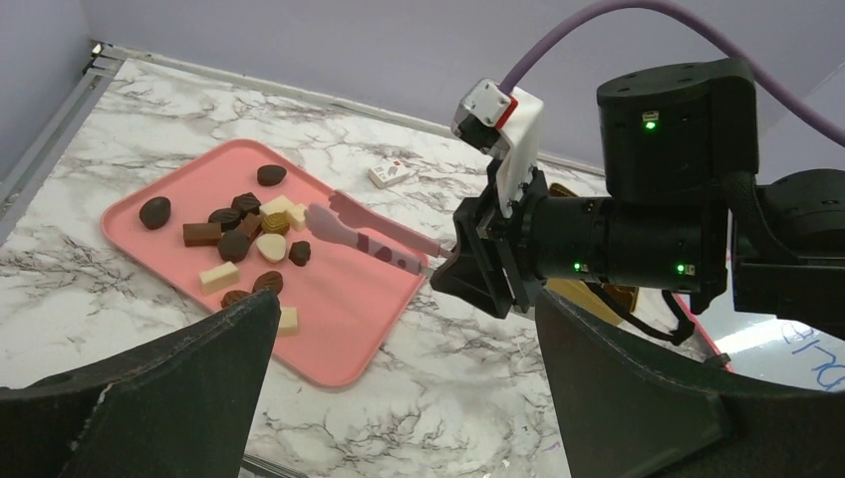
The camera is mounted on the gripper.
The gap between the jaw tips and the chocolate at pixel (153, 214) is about 39.9 centimeters.
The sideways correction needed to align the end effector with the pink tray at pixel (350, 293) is 7.7 centimeters left.
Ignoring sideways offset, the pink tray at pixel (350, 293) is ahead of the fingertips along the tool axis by 18.9 centimeters.
